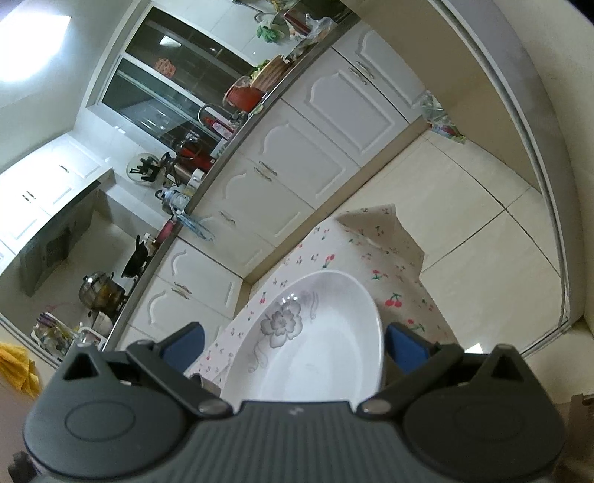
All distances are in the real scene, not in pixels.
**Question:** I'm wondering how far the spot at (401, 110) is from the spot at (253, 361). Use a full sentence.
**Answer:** The distance of the spot at (253, 361) from the spot at (401, 110) is about 145.1 cm.

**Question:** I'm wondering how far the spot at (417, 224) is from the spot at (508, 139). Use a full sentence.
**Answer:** The distance of the spot at (508, 139) from the spot at (417, 224) is about 51.0 cm.

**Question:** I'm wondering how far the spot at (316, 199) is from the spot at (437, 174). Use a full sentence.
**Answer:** The distance of the spot at (437, 174) from the spot at (316, 199) is about 70.8 cm.

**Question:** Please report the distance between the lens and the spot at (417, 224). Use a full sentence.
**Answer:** The camera is separated from the spot at (417, 224) by 100.6 cm.

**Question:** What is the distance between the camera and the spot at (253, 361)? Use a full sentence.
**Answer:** Judging by eye, the spot at (253, 361) is 18.3 cm from the camera.

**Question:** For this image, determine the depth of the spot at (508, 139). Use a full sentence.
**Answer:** The camera is separated from the spot at (508, 139) by 54.7 cm.

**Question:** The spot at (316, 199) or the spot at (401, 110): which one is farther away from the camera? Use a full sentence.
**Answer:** Of the spot at (316, 199) and the spot at (401, 110), the camera is farther from the spot at (316, 199).

